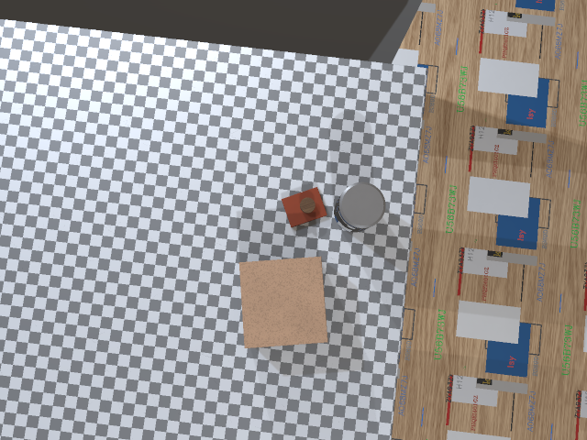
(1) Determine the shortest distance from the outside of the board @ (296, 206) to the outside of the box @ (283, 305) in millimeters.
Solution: 56
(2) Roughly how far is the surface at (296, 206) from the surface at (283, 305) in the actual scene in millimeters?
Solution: 182
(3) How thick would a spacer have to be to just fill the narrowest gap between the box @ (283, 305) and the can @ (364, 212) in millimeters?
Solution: 66
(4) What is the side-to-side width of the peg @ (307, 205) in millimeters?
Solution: 27
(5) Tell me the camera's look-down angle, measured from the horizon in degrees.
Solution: 85
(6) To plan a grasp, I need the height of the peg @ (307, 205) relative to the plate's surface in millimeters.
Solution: 11
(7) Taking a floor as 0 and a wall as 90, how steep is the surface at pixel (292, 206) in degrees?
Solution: 0
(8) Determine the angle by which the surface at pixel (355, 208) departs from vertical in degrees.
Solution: 90
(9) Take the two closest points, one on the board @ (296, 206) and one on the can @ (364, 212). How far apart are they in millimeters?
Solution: 13
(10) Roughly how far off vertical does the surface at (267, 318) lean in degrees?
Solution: 90
